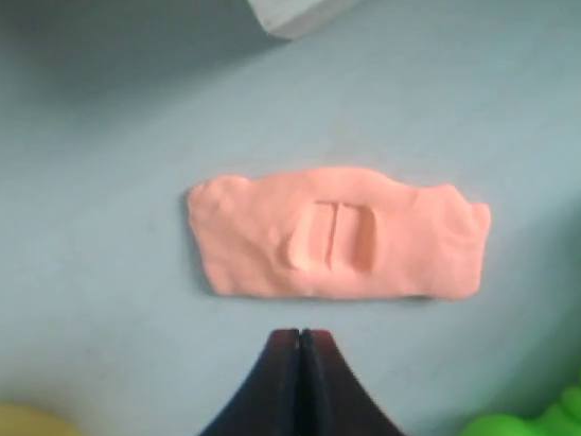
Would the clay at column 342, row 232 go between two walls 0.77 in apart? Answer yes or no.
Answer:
No.
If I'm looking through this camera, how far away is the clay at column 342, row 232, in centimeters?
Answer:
16.0 cm.
